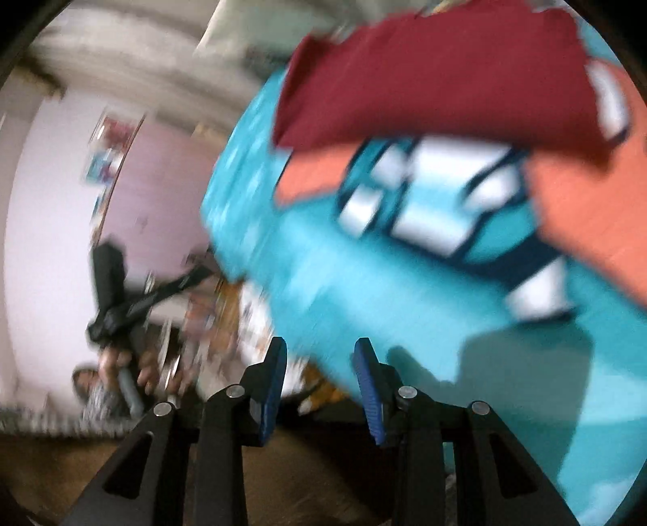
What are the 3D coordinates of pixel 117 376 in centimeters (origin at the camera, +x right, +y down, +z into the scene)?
(-22.6, 10.9, 19.2)

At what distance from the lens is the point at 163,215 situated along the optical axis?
161.0 centimetres

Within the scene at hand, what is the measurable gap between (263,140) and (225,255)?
22.2 centimetres

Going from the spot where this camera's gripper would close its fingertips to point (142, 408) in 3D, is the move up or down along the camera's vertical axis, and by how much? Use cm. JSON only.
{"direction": "down", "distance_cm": 10.6}

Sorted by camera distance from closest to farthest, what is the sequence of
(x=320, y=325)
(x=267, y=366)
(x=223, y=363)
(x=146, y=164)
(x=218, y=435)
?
(x=218, y=435) → (x=267, y=366) → (x=320, y=325) → (x=223, y=363) → (x=146, y=164)

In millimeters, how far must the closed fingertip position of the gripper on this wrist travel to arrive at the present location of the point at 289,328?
97

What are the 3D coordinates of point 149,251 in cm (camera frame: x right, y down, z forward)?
(-138.5, -21.7, 165.8)

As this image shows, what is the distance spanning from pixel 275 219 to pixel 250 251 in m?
0.058

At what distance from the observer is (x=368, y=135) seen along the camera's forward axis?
18.6cm

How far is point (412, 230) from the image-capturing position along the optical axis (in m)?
0.154

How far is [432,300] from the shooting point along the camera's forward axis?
13.8 centimetres

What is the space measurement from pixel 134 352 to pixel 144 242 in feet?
6.154

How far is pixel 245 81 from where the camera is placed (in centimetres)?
56.4

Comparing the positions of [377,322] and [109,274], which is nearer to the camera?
[377,322]

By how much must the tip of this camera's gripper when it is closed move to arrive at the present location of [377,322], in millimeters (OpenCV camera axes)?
(37, -7, 33)

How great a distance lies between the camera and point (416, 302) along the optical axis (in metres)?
0.146

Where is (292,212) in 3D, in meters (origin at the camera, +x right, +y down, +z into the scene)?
(-0.029, -0.071, 0.258)

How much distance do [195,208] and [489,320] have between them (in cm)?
205.7

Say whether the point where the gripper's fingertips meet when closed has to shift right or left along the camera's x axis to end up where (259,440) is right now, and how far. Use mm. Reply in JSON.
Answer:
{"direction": "left", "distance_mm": 20}

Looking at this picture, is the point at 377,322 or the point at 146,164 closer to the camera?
the point at 377,322

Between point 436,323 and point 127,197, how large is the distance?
2.041 meters

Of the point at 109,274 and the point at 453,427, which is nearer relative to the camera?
the point at 453,427

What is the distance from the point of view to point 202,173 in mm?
1654

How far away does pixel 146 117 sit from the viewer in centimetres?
117.1

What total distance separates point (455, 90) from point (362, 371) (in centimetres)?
16.7

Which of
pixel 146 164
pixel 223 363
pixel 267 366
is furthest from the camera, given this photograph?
pixel 146 164

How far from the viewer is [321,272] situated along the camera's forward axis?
208 millimetres
